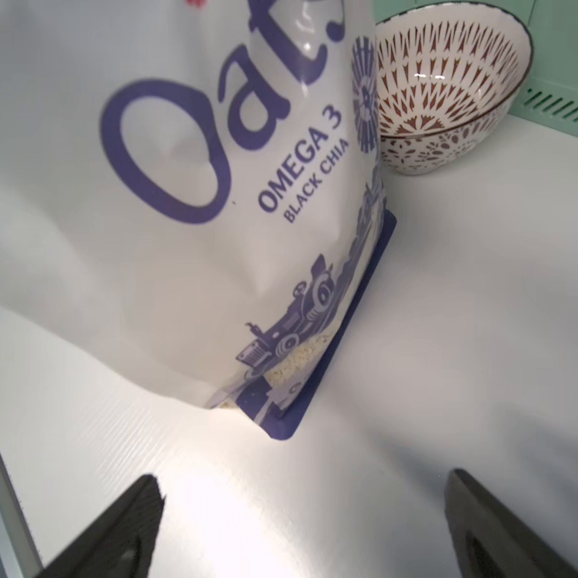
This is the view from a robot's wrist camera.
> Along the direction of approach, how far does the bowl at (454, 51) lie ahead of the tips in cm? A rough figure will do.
Approximately 21 cm.
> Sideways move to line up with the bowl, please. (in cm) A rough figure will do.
11 cm right.
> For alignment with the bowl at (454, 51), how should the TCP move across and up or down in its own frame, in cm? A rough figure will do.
11 cm right and 13 cm up.
